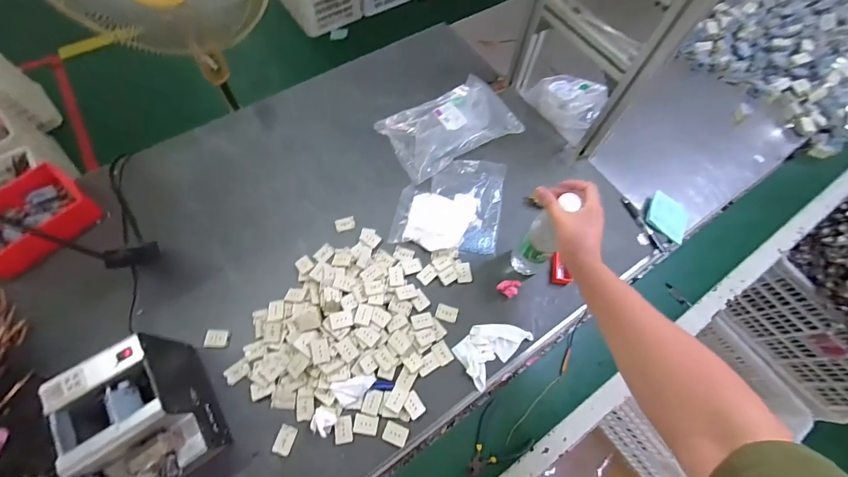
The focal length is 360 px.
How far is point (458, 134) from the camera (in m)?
0.748
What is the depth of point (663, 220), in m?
0.741
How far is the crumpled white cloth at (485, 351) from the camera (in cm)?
62.6
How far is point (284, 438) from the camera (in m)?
0.566
